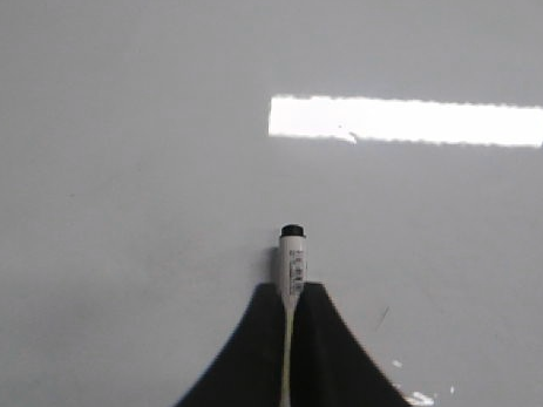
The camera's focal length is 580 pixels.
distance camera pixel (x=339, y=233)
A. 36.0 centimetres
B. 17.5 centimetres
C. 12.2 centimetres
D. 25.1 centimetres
A.
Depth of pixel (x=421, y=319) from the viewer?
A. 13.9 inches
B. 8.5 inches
A.
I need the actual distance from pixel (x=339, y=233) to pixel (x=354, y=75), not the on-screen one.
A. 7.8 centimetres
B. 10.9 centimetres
B.
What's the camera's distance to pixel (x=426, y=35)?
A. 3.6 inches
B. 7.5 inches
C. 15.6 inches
C.
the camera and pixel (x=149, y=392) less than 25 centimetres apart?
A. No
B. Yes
A.
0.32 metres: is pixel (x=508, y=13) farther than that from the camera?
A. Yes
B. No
A.
